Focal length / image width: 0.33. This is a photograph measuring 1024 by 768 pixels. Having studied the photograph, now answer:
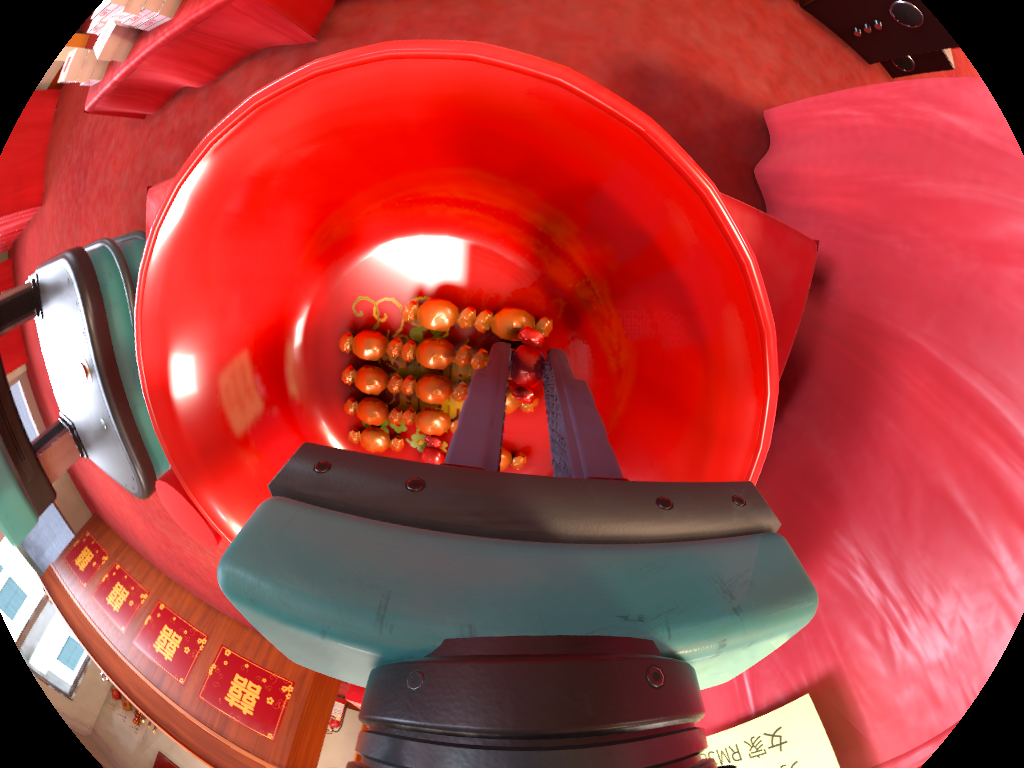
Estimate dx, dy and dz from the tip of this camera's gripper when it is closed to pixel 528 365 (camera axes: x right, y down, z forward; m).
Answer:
(0.000, 0.002, -0.014)

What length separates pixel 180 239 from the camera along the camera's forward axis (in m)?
0.09

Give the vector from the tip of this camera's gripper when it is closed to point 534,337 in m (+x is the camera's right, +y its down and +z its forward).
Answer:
(0.003, -0.014, -0.017)

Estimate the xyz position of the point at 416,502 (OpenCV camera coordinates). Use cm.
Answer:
(-2.0, 2.5, 6.6)

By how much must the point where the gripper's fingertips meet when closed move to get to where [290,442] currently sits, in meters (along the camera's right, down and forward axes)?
(-0.189, 0.060, 0.023)

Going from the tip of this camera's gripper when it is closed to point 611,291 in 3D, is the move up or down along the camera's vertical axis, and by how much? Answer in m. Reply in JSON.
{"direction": "up", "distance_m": 0.036}

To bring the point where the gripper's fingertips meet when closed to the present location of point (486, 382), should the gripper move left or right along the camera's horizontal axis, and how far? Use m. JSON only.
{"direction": "left", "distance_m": 0.021}

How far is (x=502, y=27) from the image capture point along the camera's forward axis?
273 mm

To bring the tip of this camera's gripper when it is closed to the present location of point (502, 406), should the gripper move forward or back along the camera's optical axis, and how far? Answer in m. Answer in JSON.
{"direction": "back", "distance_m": 0.077}

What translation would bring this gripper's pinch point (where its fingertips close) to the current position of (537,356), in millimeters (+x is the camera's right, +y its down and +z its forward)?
(5, -3, -14)

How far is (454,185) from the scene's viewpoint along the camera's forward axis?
0.471ft

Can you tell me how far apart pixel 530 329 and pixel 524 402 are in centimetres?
4.8

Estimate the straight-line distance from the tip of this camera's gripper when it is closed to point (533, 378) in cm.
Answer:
1.4

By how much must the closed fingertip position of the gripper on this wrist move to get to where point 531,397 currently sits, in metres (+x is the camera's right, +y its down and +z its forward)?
(0.002, 0.021, 0.000)

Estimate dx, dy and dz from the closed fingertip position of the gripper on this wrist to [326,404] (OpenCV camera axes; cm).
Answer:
(-16.6, 3.0, 4.7)

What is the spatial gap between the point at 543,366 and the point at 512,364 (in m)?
0.02

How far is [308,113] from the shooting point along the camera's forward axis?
7.4cm

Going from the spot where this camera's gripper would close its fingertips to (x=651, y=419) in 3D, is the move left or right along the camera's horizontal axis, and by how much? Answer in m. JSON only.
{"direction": "right", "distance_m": 0.070}

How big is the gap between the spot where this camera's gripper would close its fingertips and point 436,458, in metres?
0.11

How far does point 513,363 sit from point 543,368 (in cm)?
1.8
